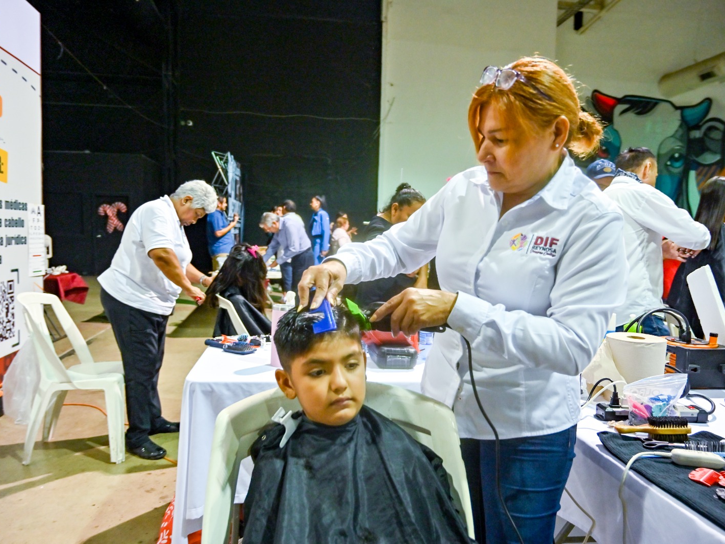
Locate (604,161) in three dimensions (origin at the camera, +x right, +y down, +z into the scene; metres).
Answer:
(1.40, -0.64, 3.08)

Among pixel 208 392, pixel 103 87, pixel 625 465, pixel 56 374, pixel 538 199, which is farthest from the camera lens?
pixel 103 87

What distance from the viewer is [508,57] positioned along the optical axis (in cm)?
840

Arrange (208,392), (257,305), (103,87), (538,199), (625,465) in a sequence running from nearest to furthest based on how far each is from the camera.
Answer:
(538,199)
(625,465)
(208,392)
(257,305)
(103,87)

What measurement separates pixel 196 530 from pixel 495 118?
164 centimetres

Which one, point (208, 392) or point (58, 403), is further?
point (58, 403)

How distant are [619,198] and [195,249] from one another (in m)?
8.80

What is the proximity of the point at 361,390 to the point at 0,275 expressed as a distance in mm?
3195

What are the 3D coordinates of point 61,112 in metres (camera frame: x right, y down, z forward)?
(-6.19, -3.29, 10.89)

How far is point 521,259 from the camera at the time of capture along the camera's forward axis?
39.9 inches

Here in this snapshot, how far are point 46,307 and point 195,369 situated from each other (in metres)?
4.78

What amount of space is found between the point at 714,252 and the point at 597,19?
6.84 meters

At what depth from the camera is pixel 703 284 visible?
2.12 metres

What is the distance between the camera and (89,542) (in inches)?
84.0

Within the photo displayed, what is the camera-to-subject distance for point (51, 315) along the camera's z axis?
5852 mm

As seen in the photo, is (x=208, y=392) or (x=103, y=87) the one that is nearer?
(x=208, y=392)

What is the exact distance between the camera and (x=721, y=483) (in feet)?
3.58

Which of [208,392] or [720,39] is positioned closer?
[208,392]

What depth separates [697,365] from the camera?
6.03 feet

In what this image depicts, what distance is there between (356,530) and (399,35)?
8329 mm

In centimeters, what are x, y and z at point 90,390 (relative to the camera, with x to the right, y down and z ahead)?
(-209, 91, 406)

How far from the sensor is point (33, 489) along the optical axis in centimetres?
254

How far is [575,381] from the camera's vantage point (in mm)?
1145
